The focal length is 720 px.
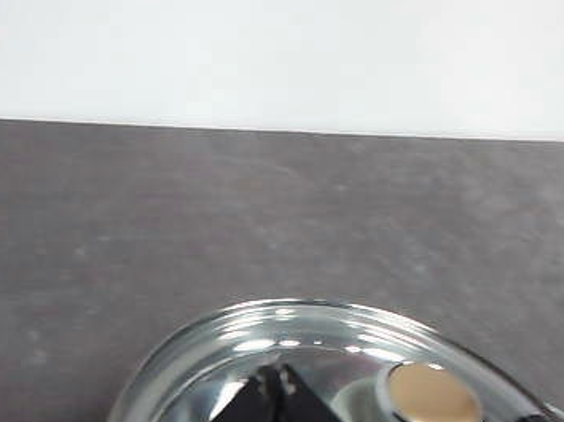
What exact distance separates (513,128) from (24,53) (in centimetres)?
67.2

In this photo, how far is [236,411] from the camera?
0.107m

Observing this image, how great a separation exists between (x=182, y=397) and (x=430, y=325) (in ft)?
1.153

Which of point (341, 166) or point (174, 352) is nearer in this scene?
point (174, 352)

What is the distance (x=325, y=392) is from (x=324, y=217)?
0.385 meters

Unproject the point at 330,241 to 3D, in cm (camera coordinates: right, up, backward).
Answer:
(4.8, -3.0, -71.3)

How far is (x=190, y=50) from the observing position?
77.7 centimetres

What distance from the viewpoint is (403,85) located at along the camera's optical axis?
3.024 feet

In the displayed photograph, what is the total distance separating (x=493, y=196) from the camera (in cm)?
90.4

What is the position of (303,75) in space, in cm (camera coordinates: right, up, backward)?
(2.5, 15.8, -85.4)

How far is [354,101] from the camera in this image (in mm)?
906

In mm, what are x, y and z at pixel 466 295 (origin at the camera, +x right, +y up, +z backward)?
(177, -82, -696)

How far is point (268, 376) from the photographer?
121 mm

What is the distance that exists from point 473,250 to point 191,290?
331 millimetres

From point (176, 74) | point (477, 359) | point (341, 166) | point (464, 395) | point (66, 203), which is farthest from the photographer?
point (341, 166)

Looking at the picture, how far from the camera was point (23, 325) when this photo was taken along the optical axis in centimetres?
51.3

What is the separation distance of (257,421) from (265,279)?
1.740 ft

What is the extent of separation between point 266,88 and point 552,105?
1.485 ft

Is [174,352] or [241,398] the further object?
[174,352]

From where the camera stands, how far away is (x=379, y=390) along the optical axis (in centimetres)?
27.7

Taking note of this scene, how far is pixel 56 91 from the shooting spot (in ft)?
2.437

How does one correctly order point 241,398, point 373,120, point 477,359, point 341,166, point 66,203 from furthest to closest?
1. point 373,120
2. point 341,166
3. point 66,203
4. point 477,359
5. point 241,398

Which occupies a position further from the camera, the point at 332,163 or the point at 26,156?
the point at 332,163
